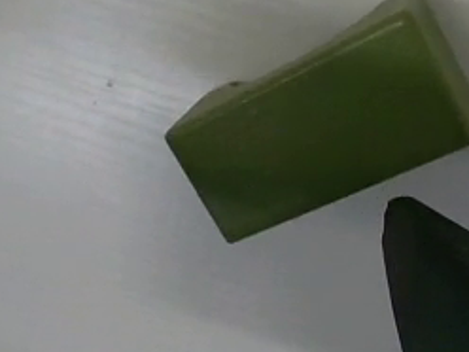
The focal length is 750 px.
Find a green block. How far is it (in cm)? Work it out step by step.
Location: (377, 103)
Opposite edges: (293, 62), (356, 189)
Apparent size = √((356 - 293)² + (189 - 62)²) = 142 px
Physical size ≈ 2.9 cm
Depth = focal length × physical size / apparent size = 750 × 2.9 / 142 = 15.3 cm
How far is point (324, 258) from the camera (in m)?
0.19
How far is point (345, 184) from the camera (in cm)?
15.3
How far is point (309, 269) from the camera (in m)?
0.20
